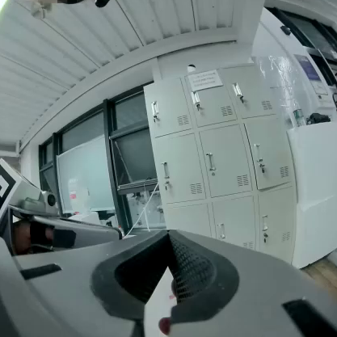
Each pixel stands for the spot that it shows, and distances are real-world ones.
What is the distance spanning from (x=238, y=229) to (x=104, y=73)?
7.977 ft

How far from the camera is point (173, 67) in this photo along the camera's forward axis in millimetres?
1307

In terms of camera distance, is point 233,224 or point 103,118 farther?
point 103,118

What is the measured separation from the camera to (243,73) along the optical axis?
26.33 inches

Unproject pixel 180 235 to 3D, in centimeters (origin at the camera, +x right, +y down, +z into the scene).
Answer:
(1.0, 5.8, 9.6)

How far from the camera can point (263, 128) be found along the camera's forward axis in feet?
2.103

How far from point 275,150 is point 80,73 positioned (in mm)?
2628

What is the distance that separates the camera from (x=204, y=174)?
2.403 ft

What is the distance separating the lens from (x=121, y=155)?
1.835m

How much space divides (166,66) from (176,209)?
1722mm

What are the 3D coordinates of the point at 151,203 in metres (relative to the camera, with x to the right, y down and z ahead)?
(-0.267, 0.544, 1.846)

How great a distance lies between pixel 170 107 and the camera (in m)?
0.798

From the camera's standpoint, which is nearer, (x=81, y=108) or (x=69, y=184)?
(x=69, y=184)

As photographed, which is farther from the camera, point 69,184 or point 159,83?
point 69,184

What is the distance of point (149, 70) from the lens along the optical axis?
4.806 feet

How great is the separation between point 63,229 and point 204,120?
81.9cm

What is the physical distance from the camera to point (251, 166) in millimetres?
659

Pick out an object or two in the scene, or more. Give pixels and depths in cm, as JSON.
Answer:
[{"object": "lockers", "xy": [216, 160], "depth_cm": 71.6}]
